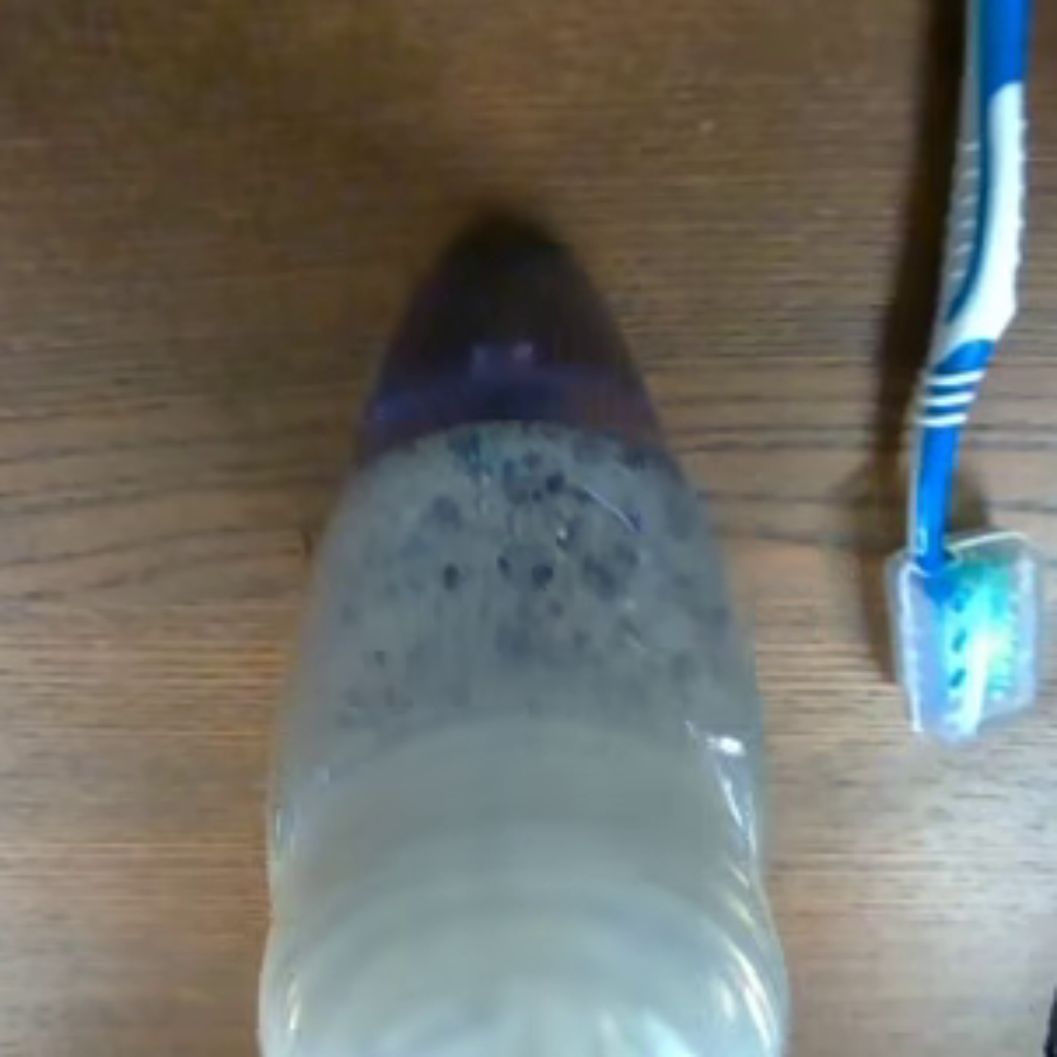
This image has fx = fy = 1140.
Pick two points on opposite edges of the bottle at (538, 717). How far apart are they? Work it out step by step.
Physical size ≈ 4.2 cm
Edge pixels: (285, 717), (761, 717)
Apparent size = 761 − 285 = 476 px
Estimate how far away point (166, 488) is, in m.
0.198
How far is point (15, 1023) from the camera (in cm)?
25.4
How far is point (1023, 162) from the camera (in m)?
0.166
